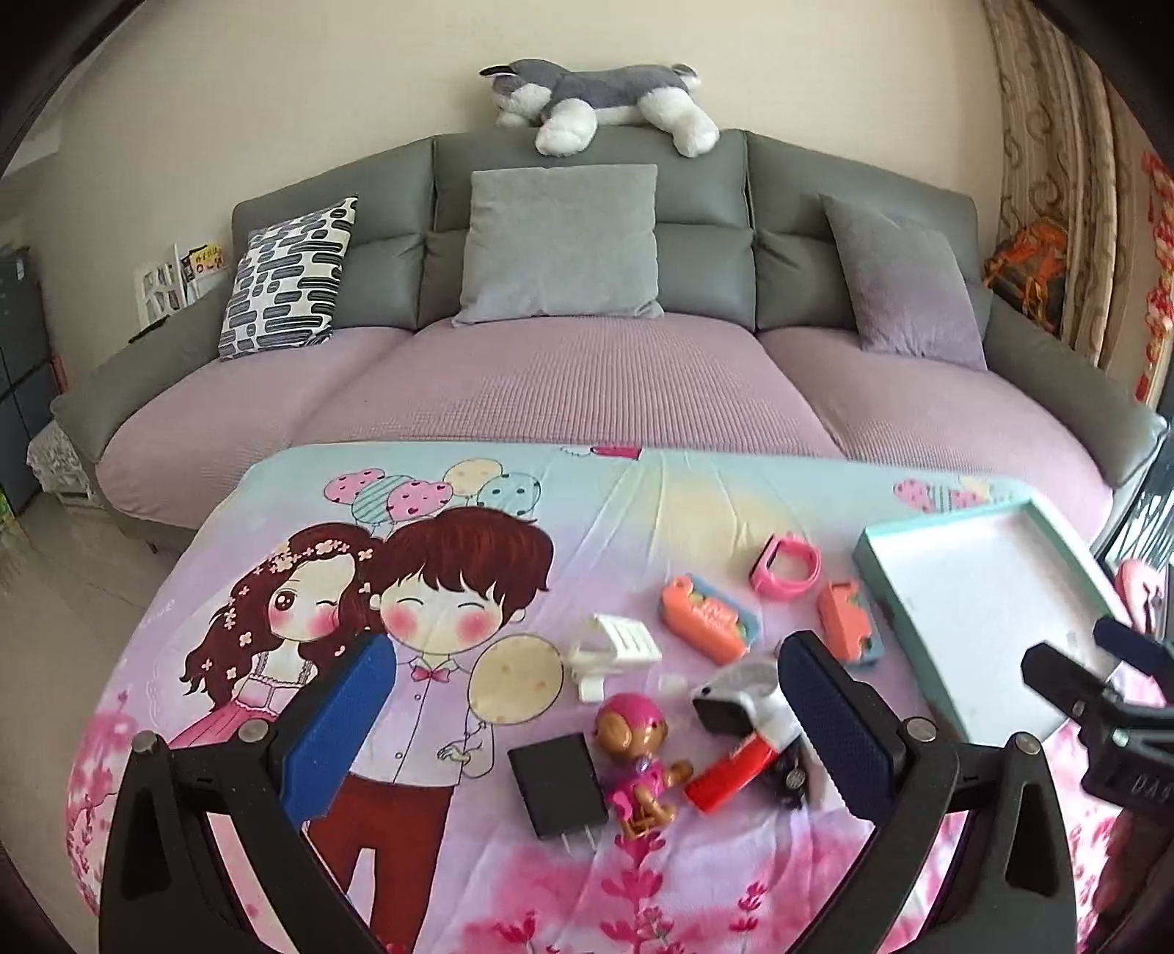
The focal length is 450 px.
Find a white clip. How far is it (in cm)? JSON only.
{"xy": [613, 649], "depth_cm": 23.0}
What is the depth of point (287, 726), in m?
0.063
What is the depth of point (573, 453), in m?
0.462
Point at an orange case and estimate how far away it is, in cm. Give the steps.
Position in the image: (700, 613)
Opposite edges: (688, 645), (723, 594)
Size in the image = √((723 - 688)² + (645 - 594)²) = 62 px
Real size ≈ 4.2 cm
Depth = focal length · real size / size in the image = 450 · 4.2 / 62 = 30.5 cm
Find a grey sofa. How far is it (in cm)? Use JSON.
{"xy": [697, 275], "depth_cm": 86.4}
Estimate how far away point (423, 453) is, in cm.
46.4
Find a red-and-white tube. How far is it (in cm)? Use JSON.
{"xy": [737, 767], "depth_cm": 19.2}
